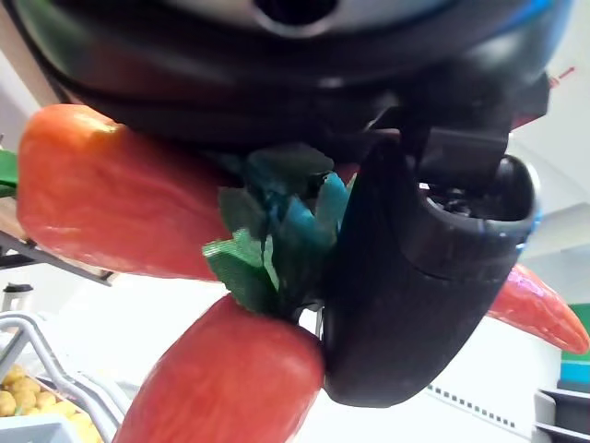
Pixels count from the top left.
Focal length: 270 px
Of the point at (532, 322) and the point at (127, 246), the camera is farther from the point at (532, 322).
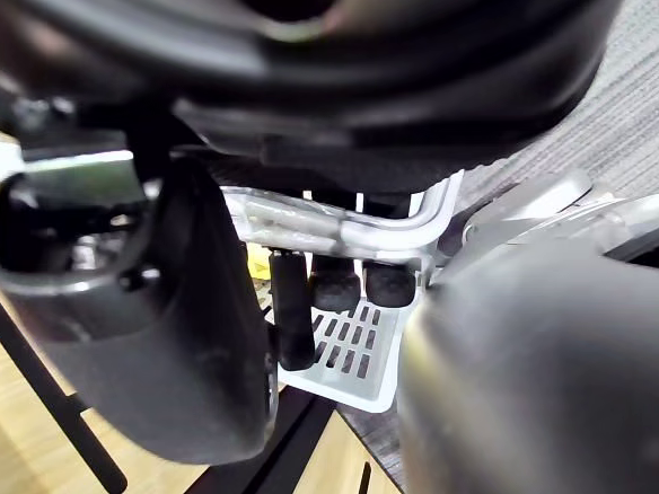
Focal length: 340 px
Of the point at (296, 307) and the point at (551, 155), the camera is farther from the point at (551, 155).
